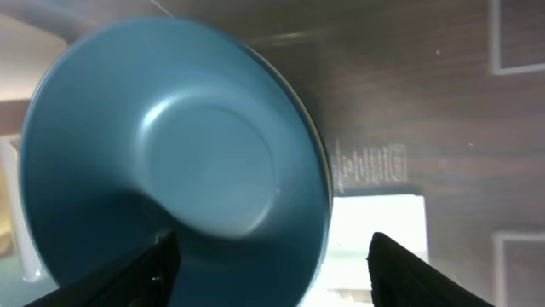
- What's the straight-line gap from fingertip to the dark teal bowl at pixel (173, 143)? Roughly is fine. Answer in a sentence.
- The dark teal bowl is located 5 inches from the end effector's fingertips.
